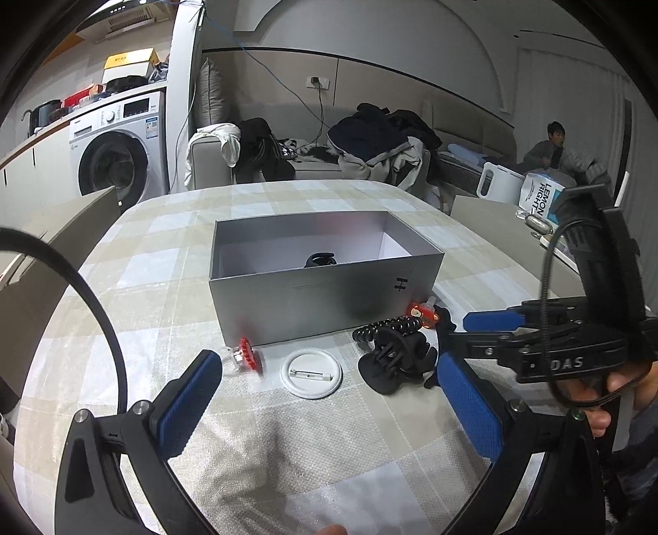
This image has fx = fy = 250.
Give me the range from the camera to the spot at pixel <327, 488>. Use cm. approximately 10.3 cm
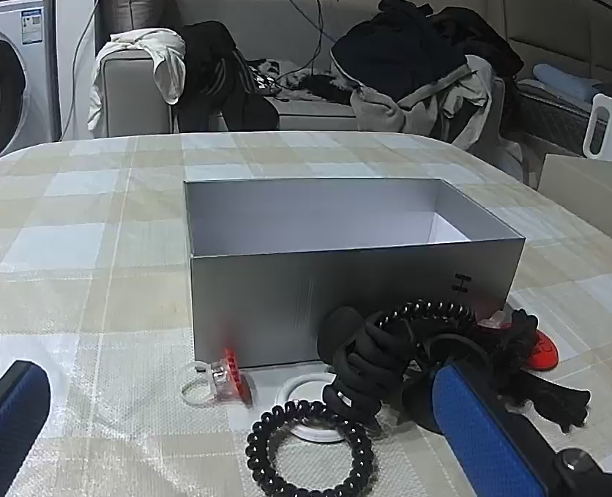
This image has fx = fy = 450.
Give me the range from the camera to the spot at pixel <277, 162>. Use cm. approximately 52.5 cm
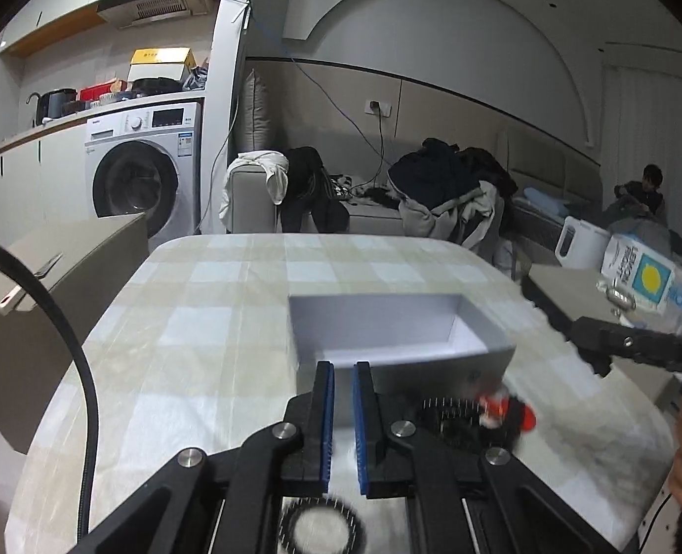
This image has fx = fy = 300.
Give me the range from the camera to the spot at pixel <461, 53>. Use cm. approximately 167.6 cm
